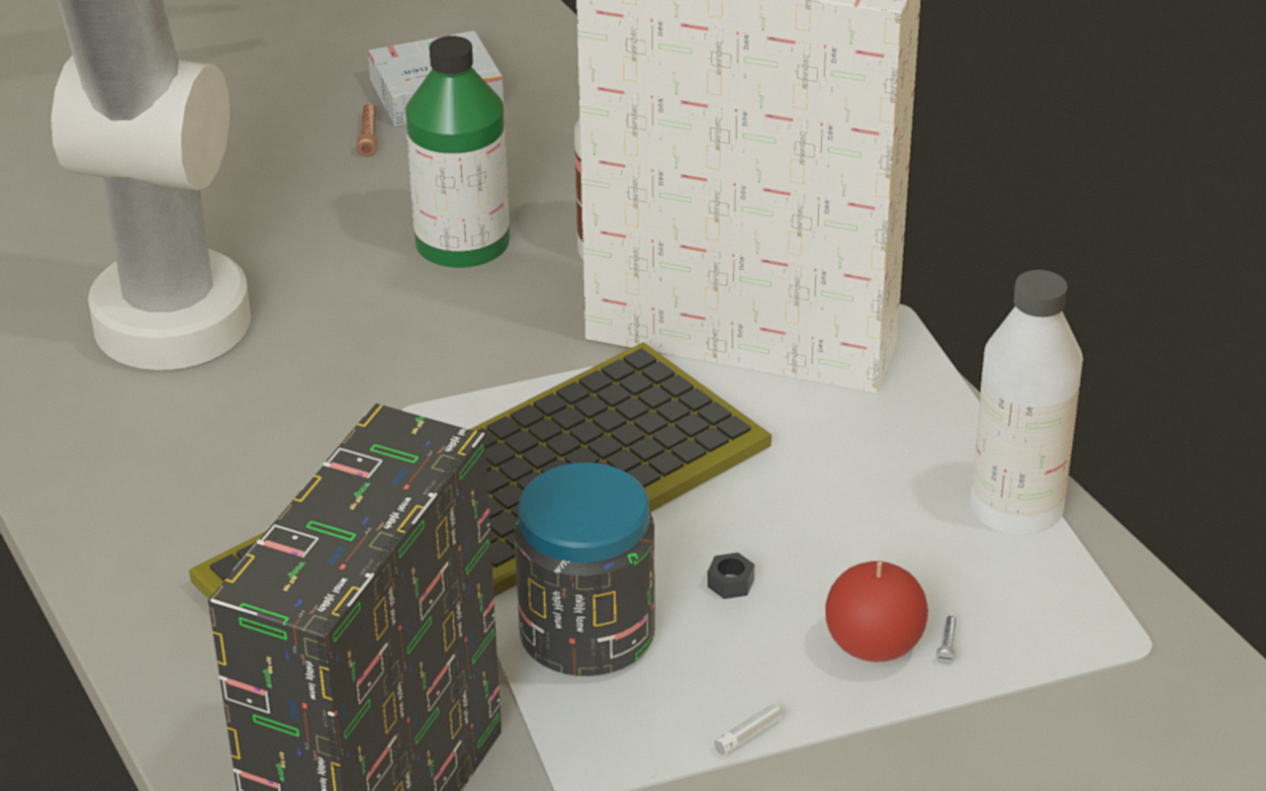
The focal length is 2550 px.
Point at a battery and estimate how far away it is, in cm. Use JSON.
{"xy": [748, 729], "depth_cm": 144.0}
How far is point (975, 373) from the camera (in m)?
3.130
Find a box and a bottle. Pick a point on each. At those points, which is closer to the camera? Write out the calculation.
Box: pixel (367, 620), depth ≈ 124.1 cm
Bottle: pixel (457, 161), depth ≈ 176.3 cm
Compare the depths: 124.1 < 176.3
Answer: box
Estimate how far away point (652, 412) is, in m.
1.655
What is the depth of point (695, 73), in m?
1.589
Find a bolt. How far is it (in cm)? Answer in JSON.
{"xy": [367, 132], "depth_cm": 193.8}
